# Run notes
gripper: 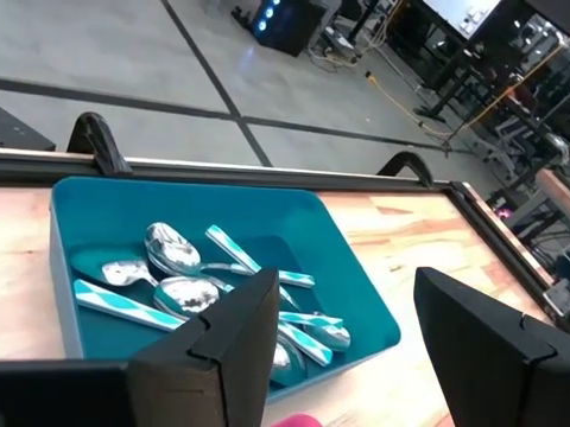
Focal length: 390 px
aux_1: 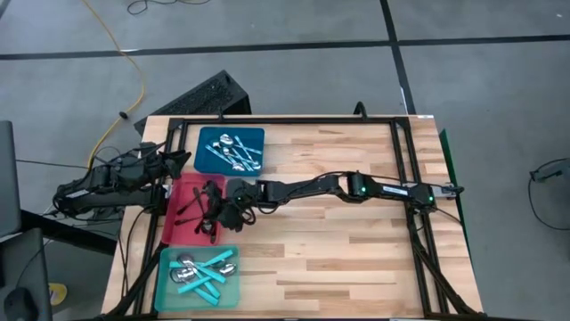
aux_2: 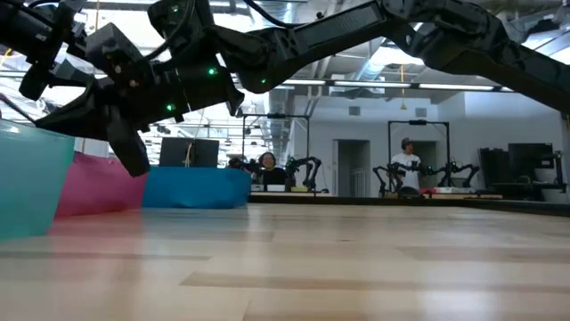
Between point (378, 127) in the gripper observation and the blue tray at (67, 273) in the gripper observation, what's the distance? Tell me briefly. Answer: About 3.60 m, straight-line.
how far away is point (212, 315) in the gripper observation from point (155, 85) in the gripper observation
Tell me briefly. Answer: It's about 2.28 m.
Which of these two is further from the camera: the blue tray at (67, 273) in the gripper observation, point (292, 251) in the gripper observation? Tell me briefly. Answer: It would be point (292, 251) in the gripper observation.
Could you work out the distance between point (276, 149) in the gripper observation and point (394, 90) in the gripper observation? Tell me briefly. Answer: Around 3.17 m.
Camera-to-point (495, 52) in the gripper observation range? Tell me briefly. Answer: Depth: 4.27 m.
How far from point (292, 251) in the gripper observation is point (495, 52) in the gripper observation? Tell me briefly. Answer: It's about 4.92 m.
